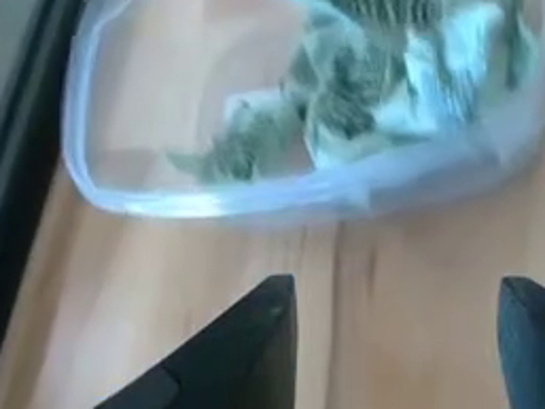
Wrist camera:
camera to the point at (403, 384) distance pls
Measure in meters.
0.184
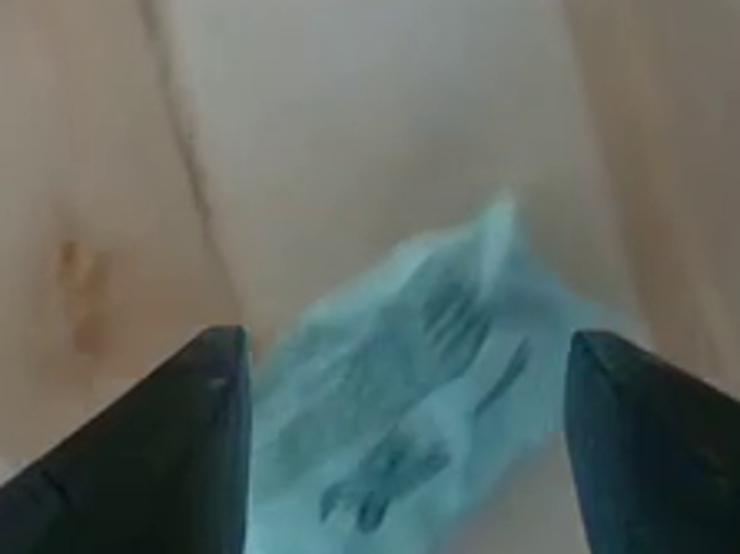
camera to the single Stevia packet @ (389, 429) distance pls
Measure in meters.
0.120
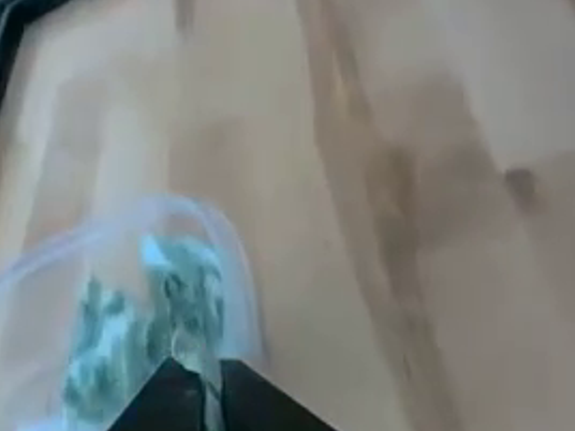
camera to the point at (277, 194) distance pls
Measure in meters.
0.291
